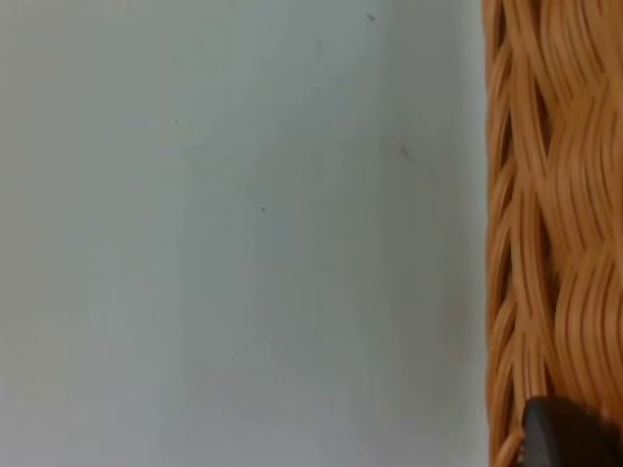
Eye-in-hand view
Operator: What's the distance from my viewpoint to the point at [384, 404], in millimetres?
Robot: Close to 327 millimetres.
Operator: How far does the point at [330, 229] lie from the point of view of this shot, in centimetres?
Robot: I'd say 32.9 centimetres.
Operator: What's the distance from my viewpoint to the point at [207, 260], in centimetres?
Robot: That's 30.1 centimetres.
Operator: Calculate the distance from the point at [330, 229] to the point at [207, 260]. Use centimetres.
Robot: I'd say 5.7 centimetres.
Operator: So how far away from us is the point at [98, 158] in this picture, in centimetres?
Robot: That's 28.7 centimetres.
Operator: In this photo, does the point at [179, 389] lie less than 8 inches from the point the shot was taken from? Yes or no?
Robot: no
